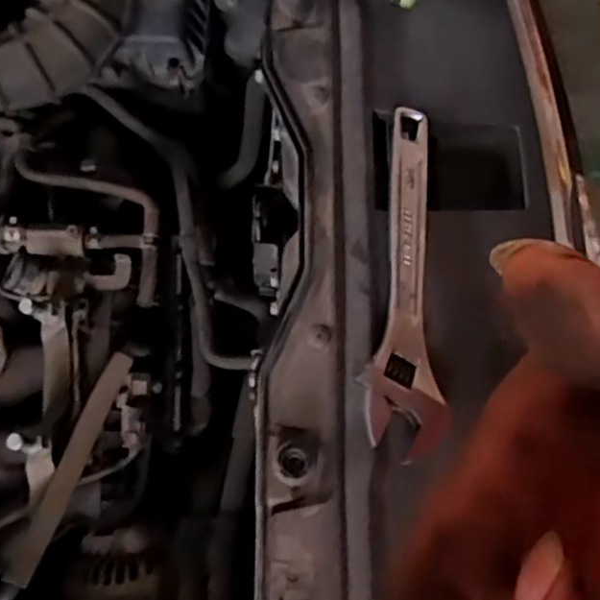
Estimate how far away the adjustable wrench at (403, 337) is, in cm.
53.8
